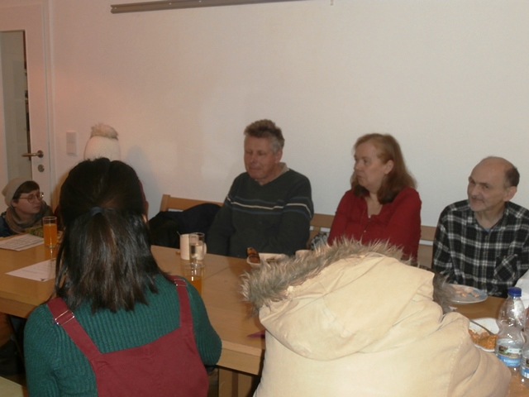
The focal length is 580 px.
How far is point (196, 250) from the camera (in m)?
2.364
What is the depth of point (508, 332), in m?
1.435
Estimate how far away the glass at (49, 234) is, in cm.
260.7
